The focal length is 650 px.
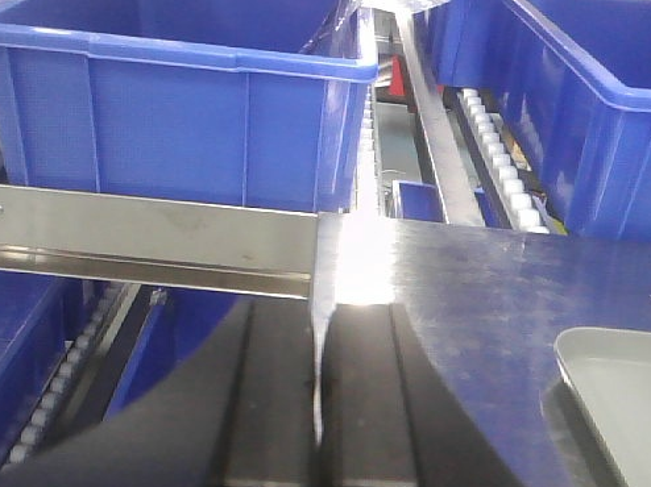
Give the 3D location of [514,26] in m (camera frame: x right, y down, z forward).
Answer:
(0.258, -0.297, 0.891)

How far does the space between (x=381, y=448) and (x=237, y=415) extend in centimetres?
1.8

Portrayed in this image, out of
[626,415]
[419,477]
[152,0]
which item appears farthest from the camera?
[152,0]

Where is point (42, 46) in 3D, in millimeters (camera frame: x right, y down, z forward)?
(-229, -160, 520)

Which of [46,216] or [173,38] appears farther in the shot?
[173,38]

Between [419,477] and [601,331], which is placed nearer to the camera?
[419,477]

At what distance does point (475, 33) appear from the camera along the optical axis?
1.000 meters

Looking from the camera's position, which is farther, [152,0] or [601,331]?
[152,0]

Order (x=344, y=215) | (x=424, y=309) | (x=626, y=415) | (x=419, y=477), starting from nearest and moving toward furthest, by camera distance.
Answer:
(x=419, y=477), (x=626, y=415), (x=424, y=309), (x=344, y=215)

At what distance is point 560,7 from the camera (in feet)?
3.120

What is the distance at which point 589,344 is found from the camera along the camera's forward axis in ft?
1.346

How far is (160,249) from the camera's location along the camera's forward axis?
62.1cm

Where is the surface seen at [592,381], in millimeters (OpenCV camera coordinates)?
(152, 78, 392)

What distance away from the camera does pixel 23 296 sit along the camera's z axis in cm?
110.8

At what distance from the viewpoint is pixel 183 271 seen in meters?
0.621

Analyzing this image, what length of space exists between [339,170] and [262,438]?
0.526 m

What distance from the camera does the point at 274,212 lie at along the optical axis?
58.9 cm

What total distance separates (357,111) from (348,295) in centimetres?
18.8

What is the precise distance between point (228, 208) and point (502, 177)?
0.345 metres

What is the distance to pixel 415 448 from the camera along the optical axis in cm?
8.2

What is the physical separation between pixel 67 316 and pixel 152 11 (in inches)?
19.73

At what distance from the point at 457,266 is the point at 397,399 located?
0.434 m

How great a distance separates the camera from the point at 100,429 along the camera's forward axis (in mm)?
75
